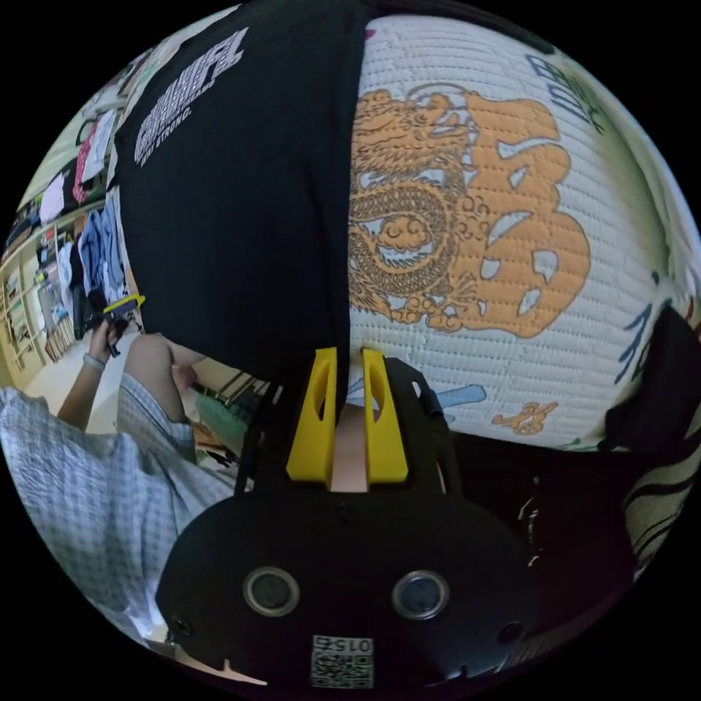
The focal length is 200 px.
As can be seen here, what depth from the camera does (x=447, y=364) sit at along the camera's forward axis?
0.16 metres

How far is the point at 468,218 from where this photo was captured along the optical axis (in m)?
0.10

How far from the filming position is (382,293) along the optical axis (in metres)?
0.15

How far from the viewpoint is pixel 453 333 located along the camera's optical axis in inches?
5.61

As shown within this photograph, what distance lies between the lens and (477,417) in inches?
6.89

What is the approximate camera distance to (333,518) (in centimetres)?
4.4

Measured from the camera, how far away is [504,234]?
93mm

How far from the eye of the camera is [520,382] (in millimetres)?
138

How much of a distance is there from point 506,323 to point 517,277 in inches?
1.34

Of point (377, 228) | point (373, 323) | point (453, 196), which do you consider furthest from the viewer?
point (373, 323)

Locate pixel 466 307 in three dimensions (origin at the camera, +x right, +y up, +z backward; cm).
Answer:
(8.1, 3.4, -12.9)

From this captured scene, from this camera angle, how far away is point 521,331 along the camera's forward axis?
4.67 inches

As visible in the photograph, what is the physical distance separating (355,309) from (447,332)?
0.245 ft

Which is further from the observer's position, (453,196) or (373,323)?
(373,323)

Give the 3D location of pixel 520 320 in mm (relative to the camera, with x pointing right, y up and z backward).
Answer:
(120, 25, -115)

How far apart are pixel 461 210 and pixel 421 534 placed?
0.15 meters

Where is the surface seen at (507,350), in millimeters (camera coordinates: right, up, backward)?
(119, 4, -131)

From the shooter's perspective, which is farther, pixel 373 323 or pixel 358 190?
pixel 373 323

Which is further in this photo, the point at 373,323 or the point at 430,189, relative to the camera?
the point at 373,323

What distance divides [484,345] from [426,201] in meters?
0.11

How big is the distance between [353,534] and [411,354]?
14.2 centimetres

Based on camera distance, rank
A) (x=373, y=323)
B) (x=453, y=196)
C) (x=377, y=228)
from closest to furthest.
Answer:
(x=453, y=196)
(x=377, y=228)
(x=373, y=323)

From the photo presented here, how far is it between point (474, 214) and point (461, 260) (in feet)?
0.10
